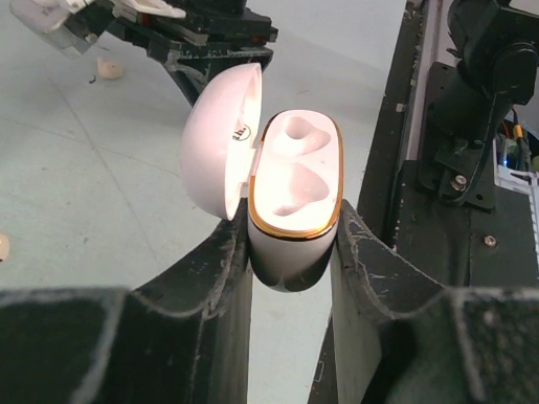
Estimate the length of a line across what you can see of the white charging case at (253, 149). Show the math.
Actual size ~ 4.7 cm
Edge pixels: (204, 91), (332, 241)
Size in pixels = sqrt((332 - 204)**2 + (241 - 91)**2) = 197 px
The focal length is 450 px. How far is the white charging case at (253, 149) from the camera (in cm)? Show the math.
Distance = focal length * actual size / size in pixels = 450 * 4.7 / 197 = 10.7 cm
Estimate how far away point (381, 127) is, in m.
0.45
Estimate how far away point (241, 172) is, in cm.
10.9
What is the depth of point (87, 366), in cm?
3.3
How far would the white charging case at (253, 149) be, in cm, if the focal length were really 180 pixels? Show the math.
Distance = focal length * actual size / size in pixels = 180 * 4.7 / 197 = 4.3 cm
